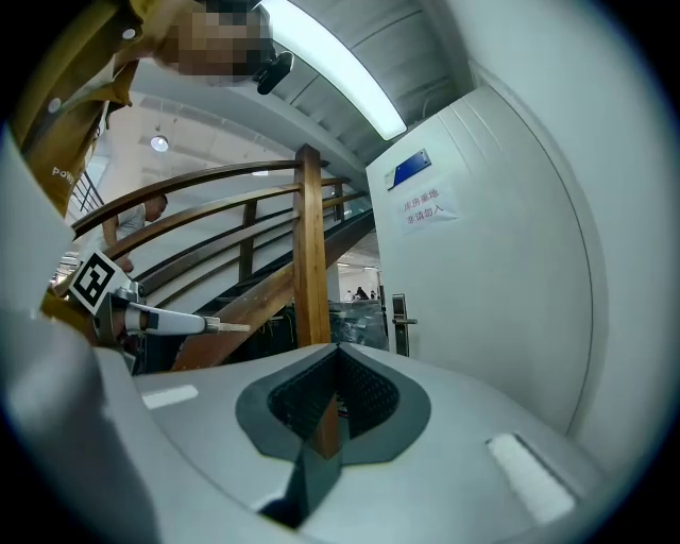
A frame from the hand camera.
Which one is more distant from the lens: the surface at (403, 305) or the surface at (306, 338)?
The surface at (306, 338)
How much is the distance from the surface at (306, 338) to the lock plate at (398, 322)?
About 50.9 centimetres
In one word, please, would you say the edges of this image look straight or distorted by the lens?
Distorted
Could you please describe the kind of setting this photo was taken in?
It is an indoor space beside a staircase with wooden railings.
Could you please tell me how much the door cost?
I'm sorry, but I can't tell the door's price from a photo.
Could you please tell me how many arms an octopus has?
Eight arms
